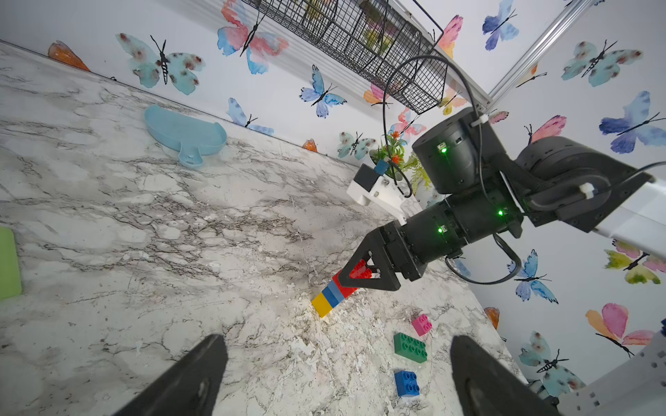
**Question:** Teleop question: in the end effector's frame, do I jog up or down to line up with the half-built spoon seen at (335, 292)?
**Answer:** Down.

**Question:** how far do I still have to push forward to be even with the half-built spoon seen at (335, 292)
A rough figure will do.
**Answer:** 21cm.

